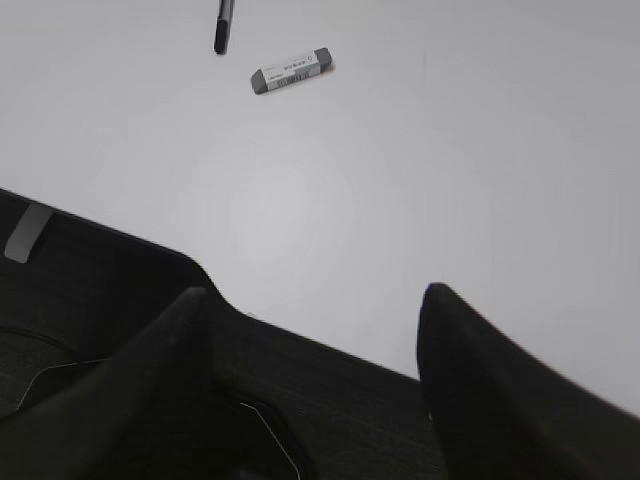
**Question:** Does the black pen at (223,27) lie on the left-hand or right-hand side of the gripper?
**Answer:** The black pen at (223,27)? left.

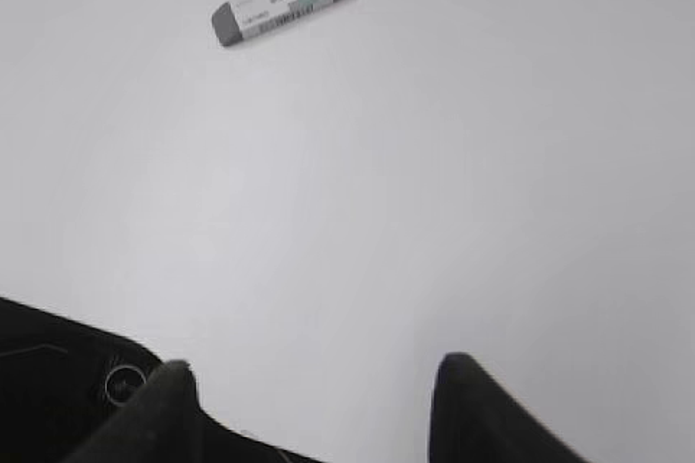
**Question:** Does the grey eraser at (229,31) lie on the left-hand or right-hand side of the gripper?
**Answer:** The grey eraser at (229,31)? left.

